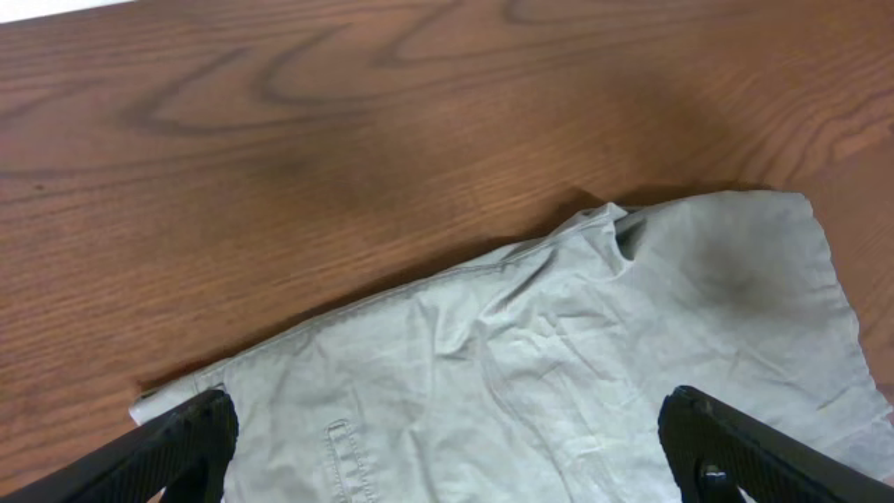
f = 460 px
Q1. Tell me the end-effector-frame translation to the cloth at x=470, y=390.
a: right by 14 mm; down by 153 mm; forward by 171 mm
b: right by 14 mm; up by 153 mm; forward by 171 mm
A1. a

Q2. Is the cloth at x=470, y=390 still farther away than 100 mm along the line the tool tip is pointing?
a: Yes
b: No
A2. a

